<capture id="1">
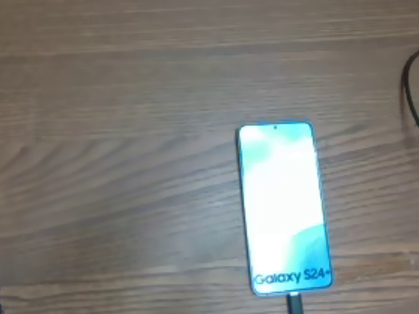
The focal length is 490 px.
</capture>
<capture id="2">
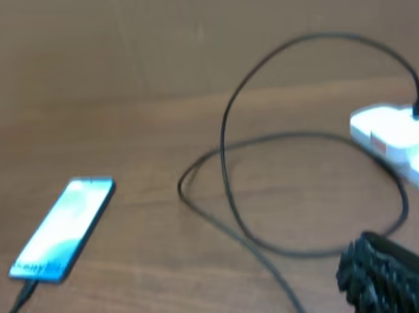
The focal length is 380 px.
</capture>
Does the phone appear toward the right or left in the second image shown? left
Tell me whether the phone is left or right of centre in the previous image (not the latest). right
